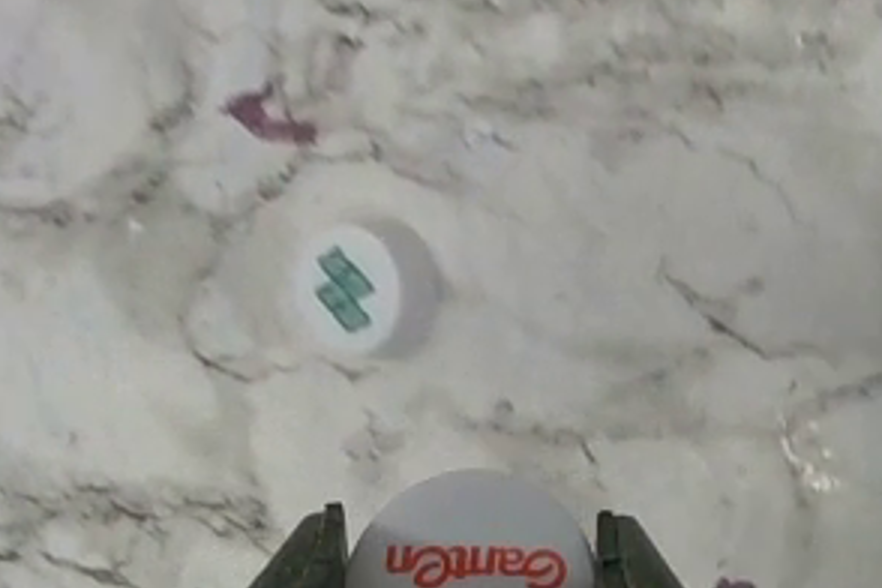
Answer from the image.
Exceeds 70 mm in width: the white cap near (361,277)?
no

What's the distance from my viewpoint to the white cap near (361,277), in millimeters? Tell me briefly.
Roughly 245 mm.

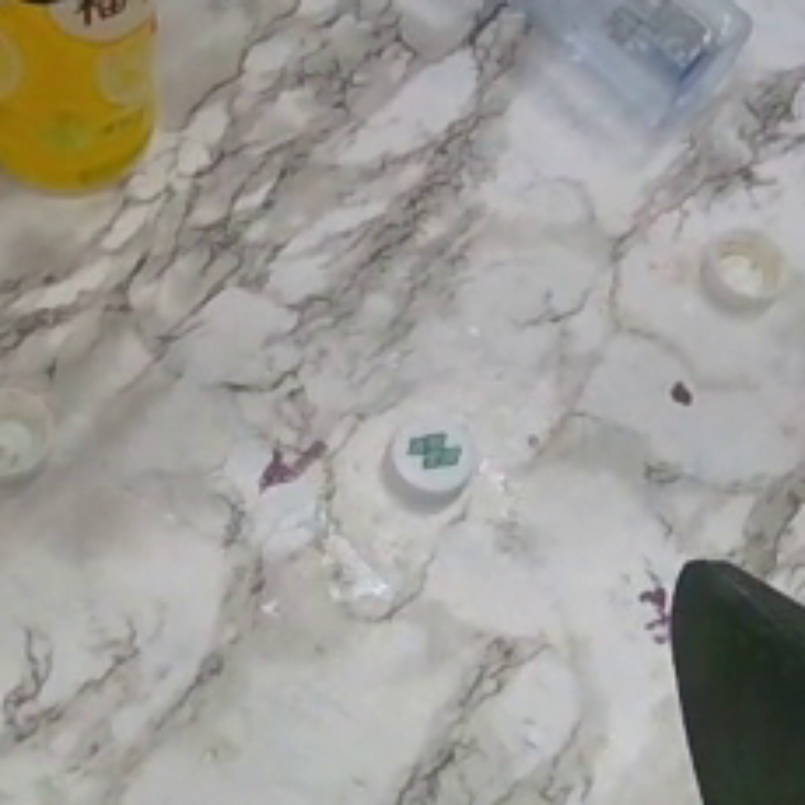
What's the distance from my viewpoint to the yellow bottle near (71,68), in millimeters? Tell me briefly.
Roughly 437 mm.

